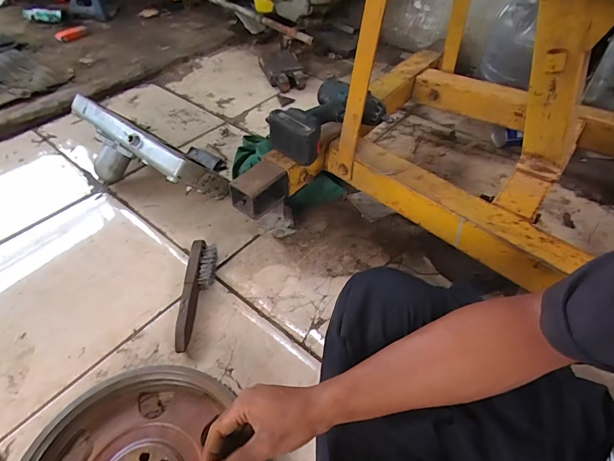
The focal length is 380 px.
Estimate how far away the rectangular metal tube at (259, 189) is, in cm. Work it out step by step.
Edges: (234, 207), (284, 170)
Real size across the view ≈ 12.4 cm
Size in the image = √((284 − 234)² + (207 − 170)²) = 62 px
Distance from the camera = focal length × real size / size in the image = 380 × 12.4 / 62 = 76.0 cm
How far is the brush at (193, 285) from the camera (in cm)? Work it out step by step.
Edges: (204, 240), (183, 352)
Real size across the view ≈ 21.9 cm
Size in the image = √((204 − 183)² + (352 − 240)²) = 114 px
Distance from the camera = focal length × real size / size in the image = 380 × 21.9 / 114 = 73.0 cm
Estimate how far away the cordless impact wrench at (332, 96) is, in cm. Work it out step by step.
Edges: (273, 148), (370, 93)
Real size across the view ≈ 23.4 cm
Size in the image = √((370 − 273)² + (148 − 93)²) = 112 px
Distance from the camera = focal length × real size / size in the image = 380 × 23.4 / 112 = 79.4 cm
